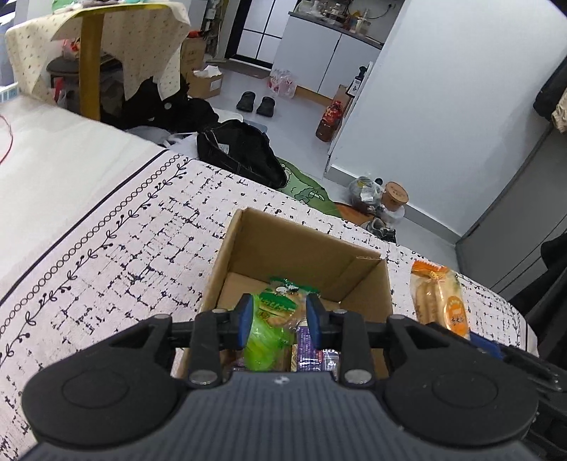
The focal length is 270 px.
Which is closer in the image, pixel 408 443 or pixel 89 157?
pixel 408 443

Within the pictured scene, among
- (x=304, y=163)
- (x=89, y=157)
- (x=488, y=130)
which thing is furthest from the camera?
(x=304, y=163)

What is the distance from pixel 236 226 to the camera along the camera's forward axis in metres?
0.23

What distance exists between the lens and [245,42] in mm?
2406

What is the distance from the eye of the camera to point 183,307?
25.7 centimetres

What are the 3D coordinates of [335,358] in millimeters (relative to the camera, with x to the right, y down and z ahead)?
(52, 115, 227)

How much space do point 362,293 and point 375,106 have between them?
1118mm

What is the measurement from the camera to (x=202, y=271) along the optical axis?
0.974 ft

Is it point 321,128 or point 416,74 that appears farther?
point 321,128

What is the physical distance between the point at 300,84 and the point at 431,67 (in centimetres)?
155.1

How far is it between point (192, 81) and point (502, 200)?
6.736 feet

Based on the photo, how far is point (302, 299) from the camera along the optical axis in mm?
257

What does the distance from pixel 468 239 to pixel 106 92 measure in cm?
221.9

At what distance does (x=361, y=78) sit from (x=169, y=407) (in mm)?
1573

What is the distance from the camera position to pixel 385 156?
1.23m

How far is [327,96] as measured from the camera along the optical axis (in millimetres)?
2179

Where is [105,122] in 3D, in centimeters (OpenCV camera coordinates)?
(-90.0, -58.4, 104.3)

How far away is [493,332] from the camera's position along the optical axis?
0.34 metres

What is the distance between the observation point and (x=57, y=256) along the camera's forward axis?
23.6cm

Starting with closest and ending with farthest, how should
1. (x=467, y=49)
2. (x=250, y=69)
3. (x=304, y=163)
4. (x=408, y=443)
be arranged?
(x=408, y=443) → (x=467, y=49) → (x=304, y=163) → (x=250, y=69)

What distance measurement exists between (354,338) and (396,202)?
124.7 cm

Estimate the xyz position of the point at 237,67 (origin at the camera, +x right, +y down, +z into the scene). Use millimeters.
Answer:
(-472, -1845, 2421)

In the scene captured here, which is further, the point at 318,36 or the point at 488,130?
the point at 318,36
